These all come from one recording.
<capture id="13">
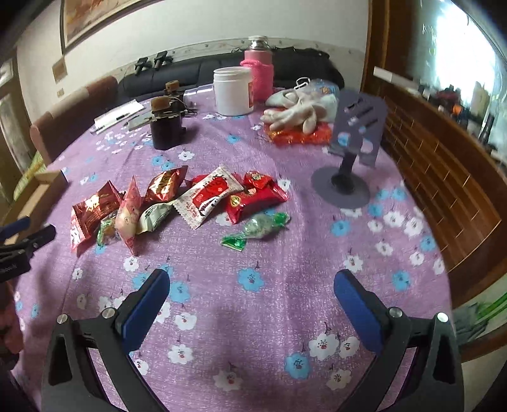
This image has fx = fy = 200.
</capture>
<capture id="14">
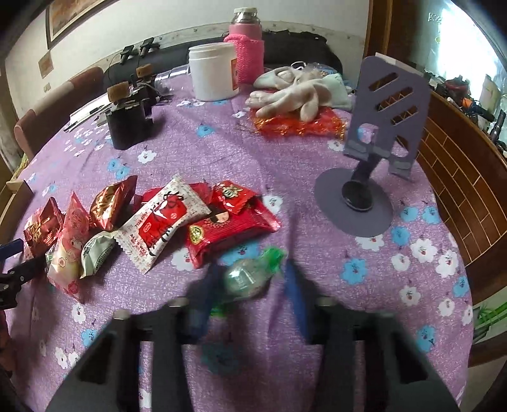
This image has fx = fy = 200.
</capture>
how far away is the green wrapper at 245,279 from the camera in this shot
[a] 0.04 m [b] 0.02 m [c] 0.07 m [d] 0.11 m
[d]
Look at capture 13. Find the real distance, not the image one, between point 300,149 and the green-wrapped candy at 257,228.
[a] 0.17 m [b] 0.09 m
[a]
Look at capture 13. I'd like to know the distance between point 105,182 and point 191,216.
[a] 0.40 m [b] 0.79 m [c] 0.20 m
[c]
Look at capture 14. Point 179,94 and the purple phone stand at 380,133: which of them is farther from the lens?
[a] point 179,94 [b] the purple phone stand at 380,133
[a]
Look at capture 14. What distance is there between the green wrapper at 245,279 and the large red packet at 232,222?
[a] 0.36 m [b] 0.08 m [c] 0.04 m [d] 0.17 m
[c]
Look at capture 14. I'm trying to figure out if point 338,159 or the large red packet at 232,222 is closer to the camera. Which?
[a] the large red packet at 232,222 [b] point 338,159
[a]
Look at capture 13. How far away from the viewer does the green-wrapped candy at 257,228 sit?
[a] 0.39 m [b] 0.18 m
[b]
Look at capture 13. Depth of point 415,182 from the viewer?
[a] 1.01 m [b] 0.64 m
[b]
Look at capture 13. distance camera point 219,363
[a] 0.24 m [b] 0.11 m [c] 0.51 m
[b]
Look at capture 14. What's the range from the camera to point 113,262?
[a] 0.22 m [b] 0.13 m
[b]
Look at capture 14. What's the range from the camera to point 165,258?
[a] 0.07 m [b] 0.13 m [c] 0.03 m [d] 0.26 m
[b]
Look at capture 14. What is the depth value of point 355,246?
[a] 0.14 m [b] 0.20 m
[a]
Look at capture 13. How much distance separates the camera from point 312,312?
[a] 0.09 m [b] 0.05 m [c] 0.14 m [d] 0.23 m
[c]
